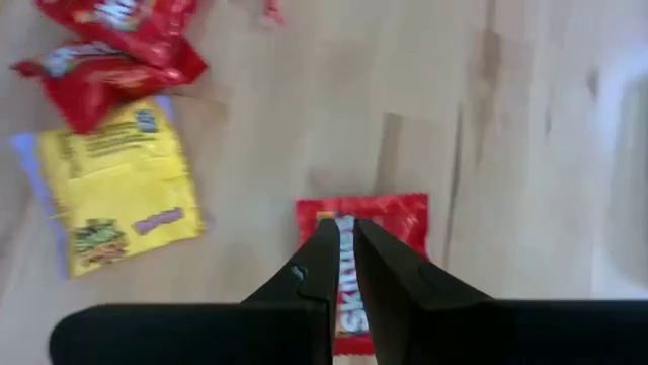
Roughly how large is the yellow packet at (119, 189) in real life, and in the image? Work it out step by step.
Physical size ≈ 6.5 cm
Endpoints: (101, 125), (138, 253)
Size in the image = √((138 − 101)² + (253 − 125)²) = 133 px
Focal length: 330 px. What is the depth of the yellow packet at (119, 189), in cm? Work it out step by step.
Distance from the camera = focal length × physical size ÷ size in the image = 330 × 6.5 ÷ 133 = 16.1 cm
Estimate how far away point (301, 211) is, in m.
0.175
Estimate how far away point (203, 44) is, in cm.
19.0
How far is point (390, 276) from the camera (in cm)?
7.4
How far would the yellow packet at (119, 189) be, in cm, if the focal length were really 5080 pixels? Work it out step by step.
Distance from the camera = focal length × physical size ÷ size in the image = 5080 × 6.5 ÷ 133 = 248.3 cm
